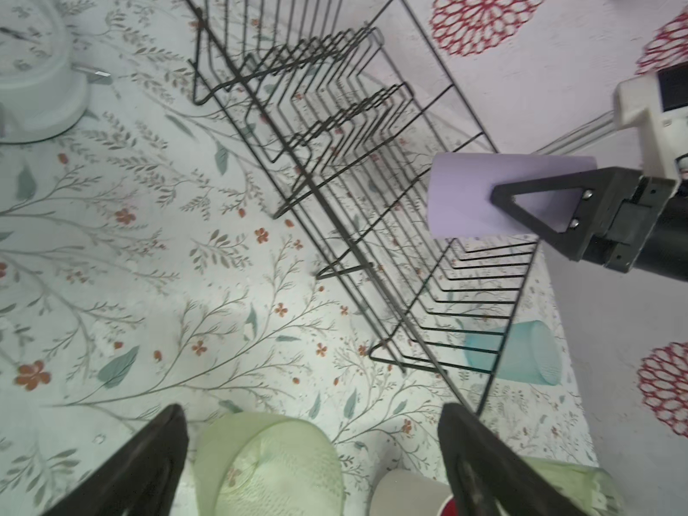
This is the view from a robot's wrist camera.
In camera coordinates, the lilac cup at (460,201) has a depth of 29.5 centimetres.
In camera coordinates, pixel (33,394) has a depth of 17.9 centimetres.
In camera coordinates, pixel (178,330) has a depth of 24.2 centimetres.
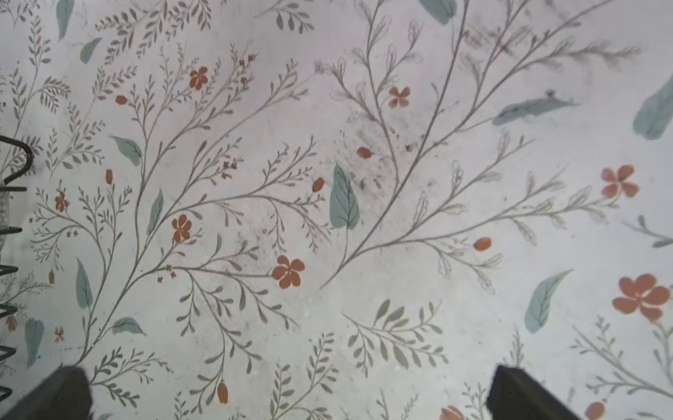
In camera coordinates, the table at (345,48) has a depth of 22.7 centimetres.
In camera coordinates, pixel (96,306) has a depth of 28.0 centimetres.
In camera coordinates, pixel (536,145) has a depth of 20.6 centimetres.
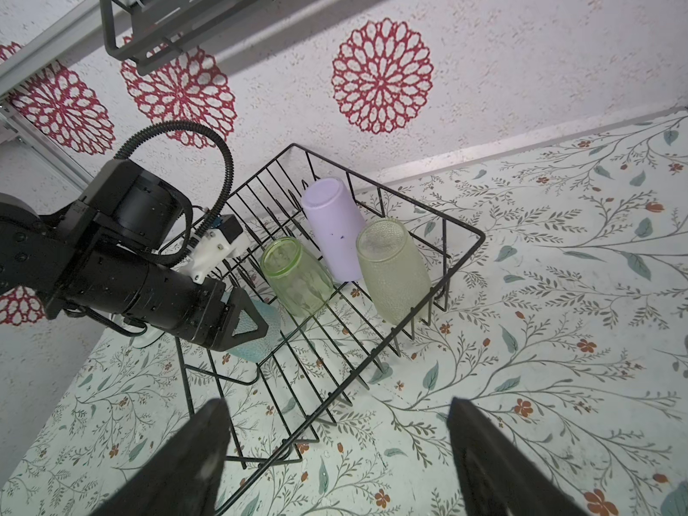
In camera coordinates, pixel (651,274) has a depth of 31.8 centimetres.
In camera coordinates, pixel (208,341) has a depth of 30.6 centimetres.
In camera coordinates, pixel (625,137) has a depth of 43.4 centimetres.
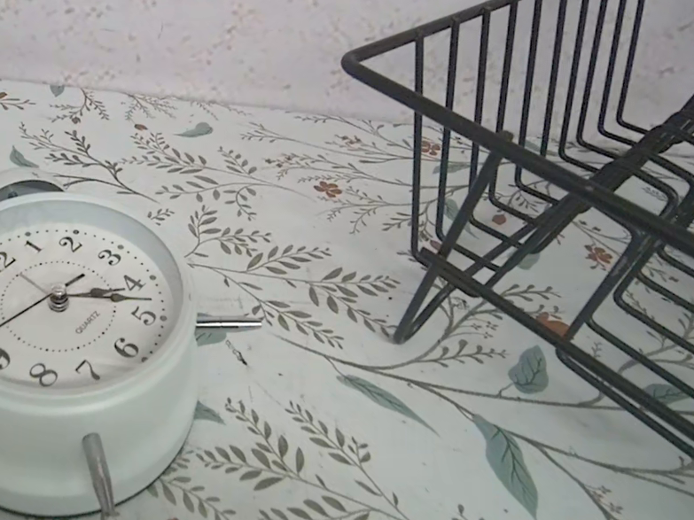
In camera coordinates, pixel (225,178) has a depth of 36.1 centimetres.
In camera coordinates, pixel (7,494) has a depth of 17.9 centimetres.
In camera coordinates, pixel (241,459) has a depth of 23.4 centimetres.
